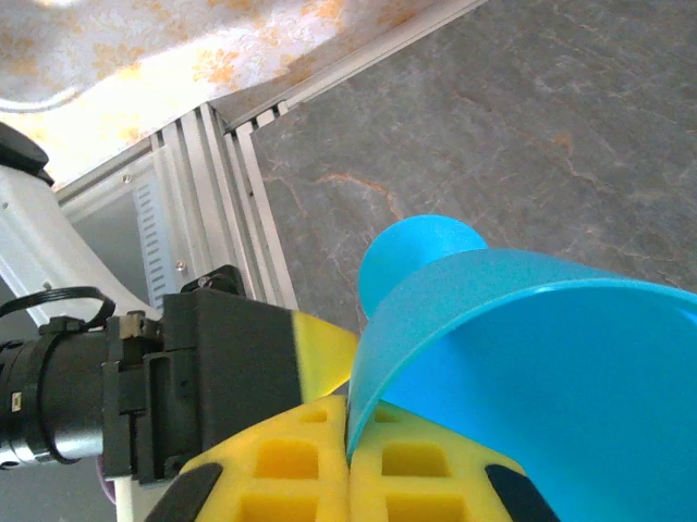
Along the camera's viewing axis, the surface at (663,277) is 30.5 cm out.
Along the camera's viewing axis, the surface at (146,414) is 14.2 cm out.
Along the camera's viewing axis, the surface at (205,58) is 46.0 cm out.
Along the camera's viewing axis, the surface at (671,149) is 32.3 cm out.
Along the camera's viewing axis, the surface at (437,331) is 6.8 cm out.
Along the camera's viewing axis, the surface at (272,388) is 14.3 cm out.
